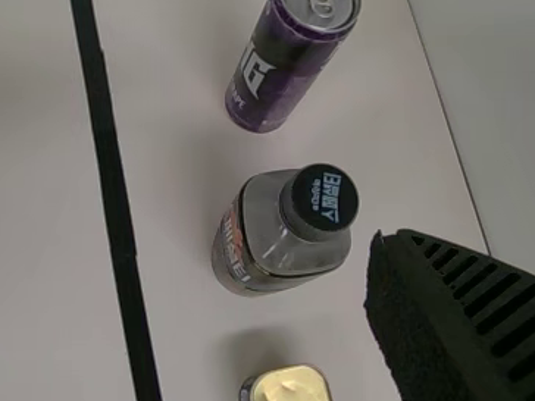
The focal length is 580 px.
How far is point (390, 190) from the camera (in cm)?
50.2
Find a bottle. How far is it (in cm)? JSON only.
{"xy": [281, 237], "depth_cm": 32.6}
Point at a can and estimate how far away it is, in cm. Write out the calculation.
Location: (315, 2)
Edges: (254, 28), (325, 64)
Size in pixels = √((325 - 254)² + (64 - 28)²) = 80 px
True size ≈ 5.3 cm
Depth = focal length × true size / size in pixels = 580 × 5.3 / 80 = 38.4 cm
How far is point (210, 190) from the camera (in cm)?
47.1
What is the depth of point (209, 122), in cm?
48.7
